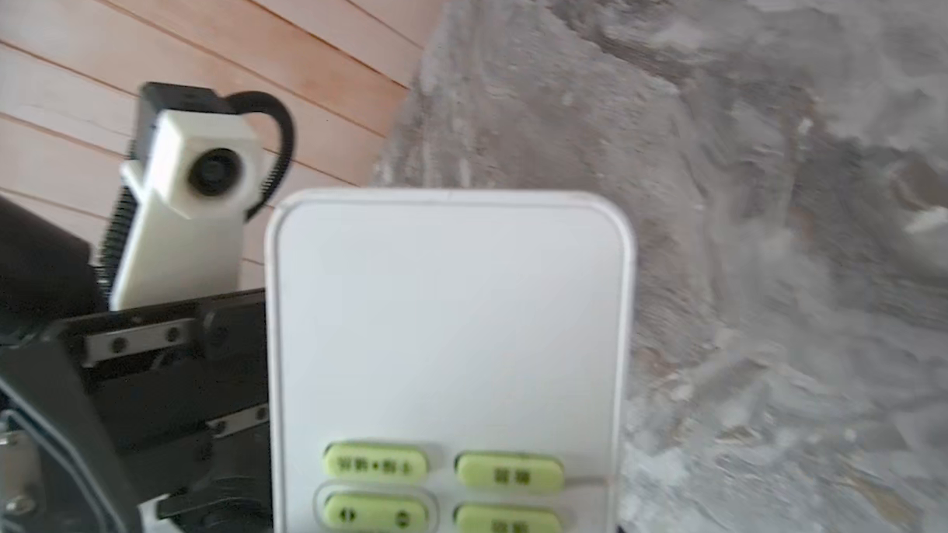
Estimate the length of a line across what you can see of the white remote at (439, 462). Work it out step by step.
Actual span: about 5.3 cm
Edges: (273, 462), (617, 462)
Span in the image = 617 - 273 = 344 px
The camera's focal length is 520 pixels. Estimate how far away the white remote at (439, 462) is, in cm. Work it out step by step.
Distance = focal length * actual span / span in the image = 520 * 5.3 / 344 = 8.0 cm
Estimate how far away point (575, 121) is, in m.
0.355
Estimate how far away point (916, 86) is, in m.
0.203
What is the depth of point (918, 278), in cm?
18.8
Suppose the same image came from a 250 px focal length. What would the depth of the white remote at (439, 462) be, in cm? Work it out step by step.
Distance = focal length * actual span / span in the image = 250 * 5.3 / 344 = 3.9 cm
